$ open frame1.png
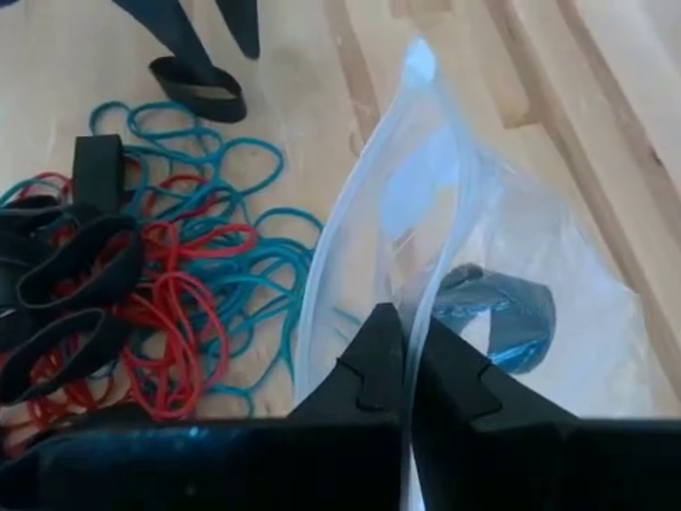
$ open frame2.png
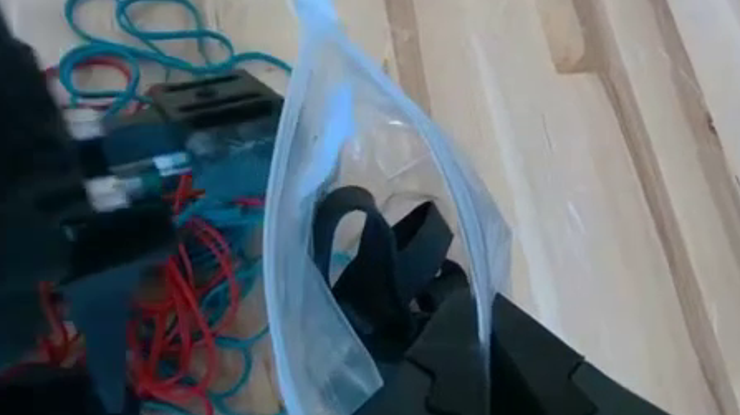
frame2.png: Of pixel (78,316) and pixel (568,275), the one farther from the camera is pixel (568,275).
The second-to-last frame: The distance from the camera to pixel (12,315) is 20.4 cm.
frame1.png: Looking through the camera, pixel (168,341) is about 21.6 cm away.
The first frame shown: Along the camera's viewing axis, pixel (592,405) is 21.9 cm out.
